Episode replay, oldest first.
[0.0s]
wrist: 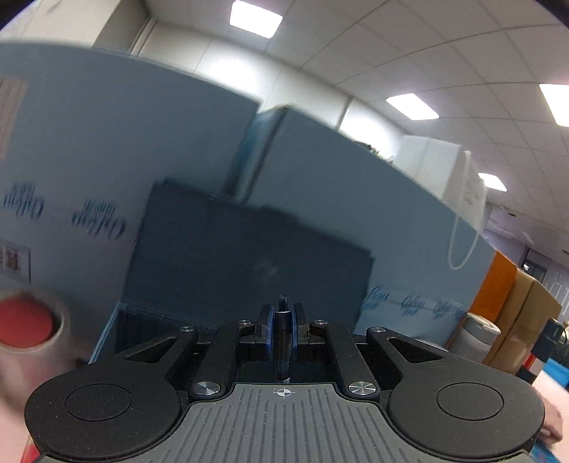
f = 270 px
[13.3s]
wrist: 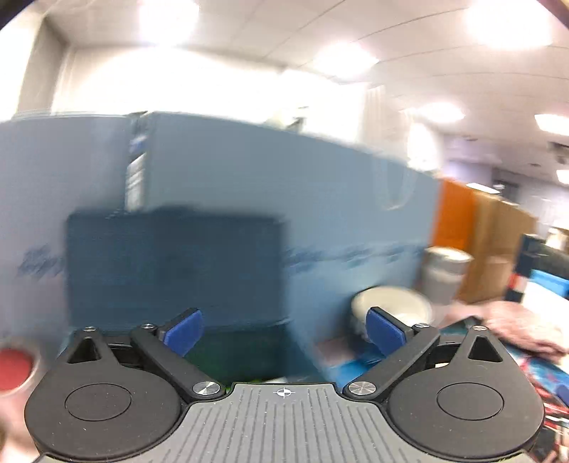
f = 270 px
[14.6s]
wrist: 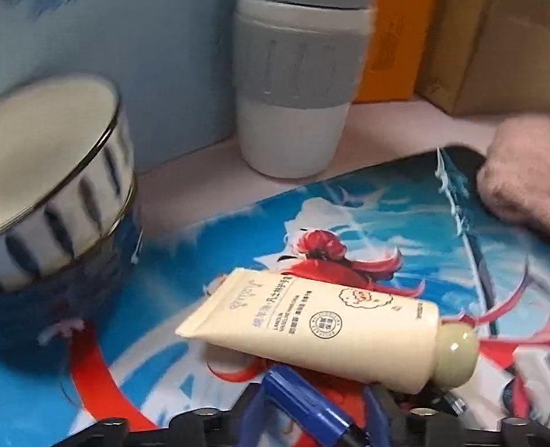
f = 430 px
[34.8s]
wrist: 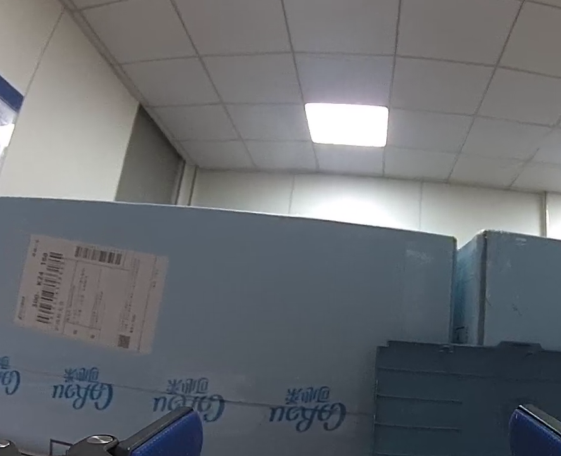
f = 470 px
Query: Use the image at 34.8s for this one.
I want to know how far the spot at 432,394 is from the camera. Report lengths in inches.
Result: About 10.6 inches
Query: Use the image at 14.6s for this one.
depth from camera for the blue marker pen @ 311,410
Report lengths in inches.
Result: About 5.5 inches
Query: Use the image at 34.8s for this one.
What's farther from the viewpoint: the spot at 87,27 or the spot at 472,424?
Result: The spot at 87,27
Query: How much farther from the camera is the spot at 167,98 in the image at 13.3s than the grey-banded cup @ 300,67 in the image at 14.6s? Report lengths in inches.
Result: 106.5 inches
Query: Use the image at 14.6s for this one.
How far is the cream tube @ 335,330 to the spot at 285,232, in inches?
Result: About 3.5 inches
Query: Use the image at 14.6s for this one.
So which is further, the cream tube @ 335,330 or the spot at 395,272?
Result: The spot at 395,272
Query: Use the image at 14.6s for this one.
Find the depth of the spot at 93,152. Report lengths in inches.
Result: About 5.2 inches
